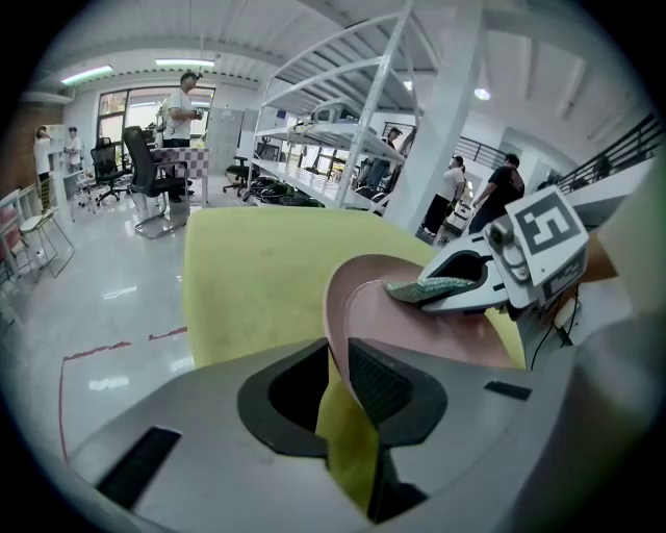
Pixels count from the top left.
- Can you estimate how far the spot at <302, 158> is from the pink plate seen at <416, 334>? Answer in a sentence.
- The straight-line distance between the pink plate seen at <416, 334> and the spot at <302, 158> is 689 cm.
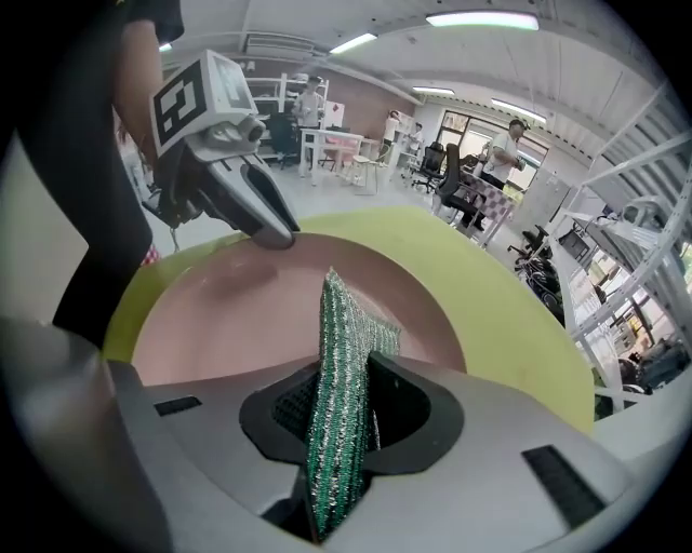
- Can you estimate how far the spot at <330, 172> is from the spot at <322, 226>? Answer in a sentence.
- The straight-line distance between the spot at <322, 226> and the spot at <330, 172> is 338 cm.
